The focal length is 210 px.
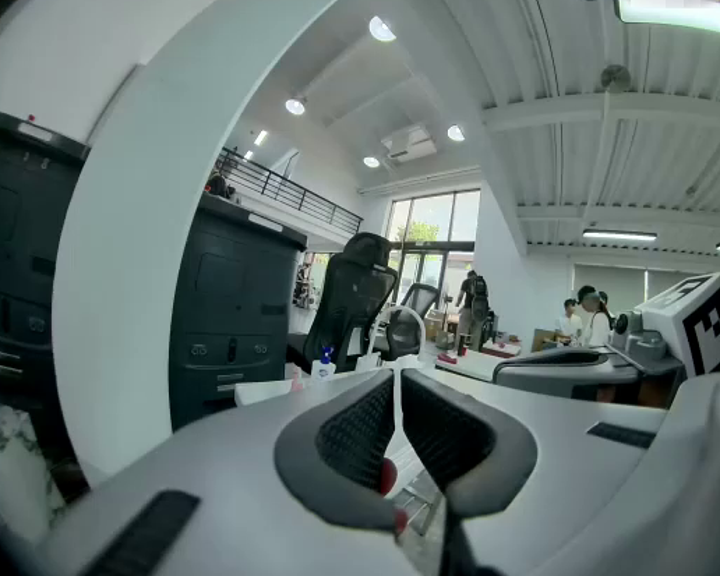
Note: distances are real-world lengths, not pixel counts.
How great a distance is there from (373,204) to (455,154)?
328.7 centimetres

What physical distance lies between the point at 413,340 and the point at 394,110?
5.212 metres

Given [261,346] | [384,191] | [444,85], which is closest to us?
[261,346]

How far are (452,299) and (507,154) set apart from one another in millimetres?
4064

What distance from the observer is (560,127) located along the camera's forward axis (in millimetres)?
1011

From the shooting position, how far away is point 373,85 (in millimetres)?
3388

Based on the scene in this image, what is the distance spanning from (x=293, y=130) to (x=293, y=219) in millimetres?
2476

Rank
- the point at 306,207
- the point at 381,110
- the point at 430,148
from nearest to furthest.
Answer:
1. the point at 381,110
2. the point at 430,148
3. the point at 306,207

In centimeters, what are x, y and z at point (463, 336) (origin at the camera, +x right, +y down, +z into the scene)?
(82.4, 40.9, 155.3)

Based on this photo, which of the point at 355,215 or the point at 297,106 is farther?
the point at 355,215

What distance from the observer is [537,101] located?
2.920ft

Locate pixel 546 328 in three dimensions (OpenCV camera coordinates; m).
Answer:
(3.991, 0.989, 3.517)

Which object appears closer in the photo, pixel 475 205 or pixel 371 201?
pixel 475 205

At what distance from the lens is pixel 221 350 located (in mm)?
671

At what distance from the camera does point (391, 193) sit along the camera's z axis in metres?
6.753

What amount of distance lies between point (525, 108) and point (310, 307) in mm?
5416

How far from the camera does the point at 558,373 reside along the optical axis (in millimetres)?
103

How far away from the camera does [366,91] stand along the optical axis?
3.598 metres

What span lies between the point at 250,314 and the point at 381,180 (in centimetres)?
715.1

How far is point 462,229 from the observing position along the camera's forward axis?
17.380ft

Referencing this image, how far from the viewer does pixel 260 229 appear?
0.687 meters

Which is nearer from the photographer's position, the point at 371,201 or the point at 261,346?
the point at 261,346

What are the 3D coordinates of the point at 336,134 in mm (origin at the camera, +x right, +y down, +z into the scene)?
(-826, -4553, 5412)
